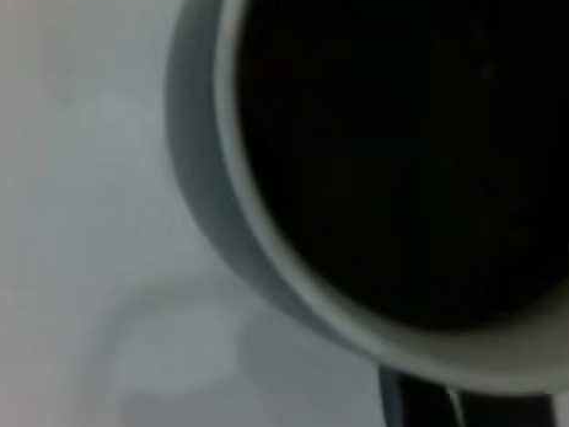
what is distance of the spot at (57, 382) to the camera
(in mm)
194
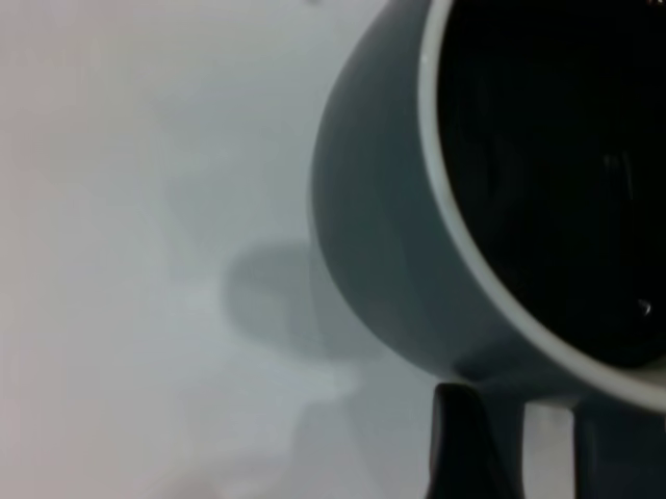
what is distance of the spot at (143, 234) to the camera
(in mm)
172
